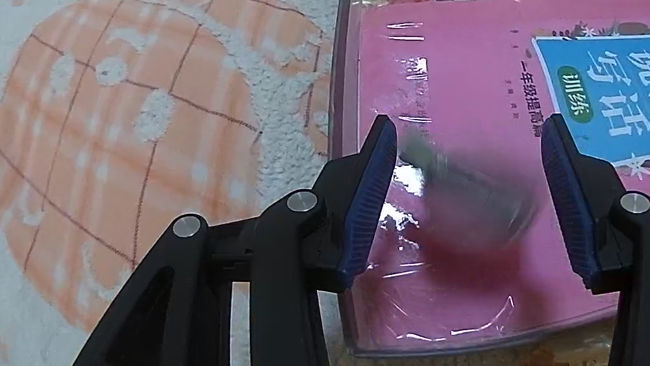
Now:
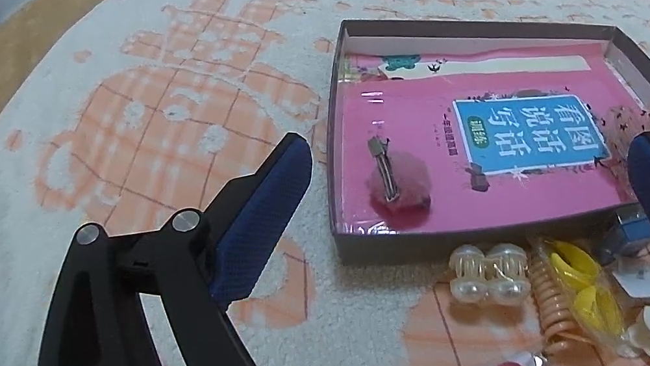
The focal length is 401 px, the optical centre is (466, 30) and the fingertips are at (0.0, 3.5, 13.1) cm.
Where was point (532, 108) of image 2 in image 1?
[642, 54]
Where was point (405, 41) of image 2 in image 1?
out of view
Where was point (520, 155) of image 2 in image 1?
[637, 135]
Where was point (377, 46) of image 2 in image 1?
out of view
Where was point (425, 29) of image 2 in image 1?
out of view
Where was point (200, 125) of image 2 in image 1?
[139, 90]
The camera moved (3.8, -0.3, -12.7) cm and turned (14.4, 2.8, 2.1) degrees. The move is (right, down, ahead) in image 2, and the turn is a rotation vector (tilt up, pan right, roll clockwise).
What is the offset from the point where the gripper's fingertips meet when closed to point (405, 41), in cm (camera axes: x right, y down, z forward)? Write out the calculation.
Match in image 1: out of view, so can't triangulate
Depth ≈ 38.7 cm
Right of the camera = (x − centre x) × depth / focal length = (405 − 466) × 38.7 / 401 = -5.9 cm
Down from the camera = (y − centre y) × depth / focal length = (41 − 30) × 38.7 / 401 = 1.1 cm
From the fingertips = (right, down, depth) − fingertips = (-5.9, 1.1, 38.7) − (0.0, 3.5, 13.1) = (-5.9, -2.4, 25.6) cm
Between the fingers? no
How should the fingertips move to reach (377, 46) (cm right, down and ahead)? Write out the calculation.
Match in image 1: out of view, so can't triangulate
Depth ≈ 38.1 cm
Right of the camera ≈ -8.6 cm
Down from the camera ≈ 1.6 cm
From the fingertips = (right, down, depth) − fingertips = (-8.6, 1.6, 38.1) − (0.0, 3.5, 13.1) = (-8.6, -1.9, 25.0) cm
Between the fingers? no
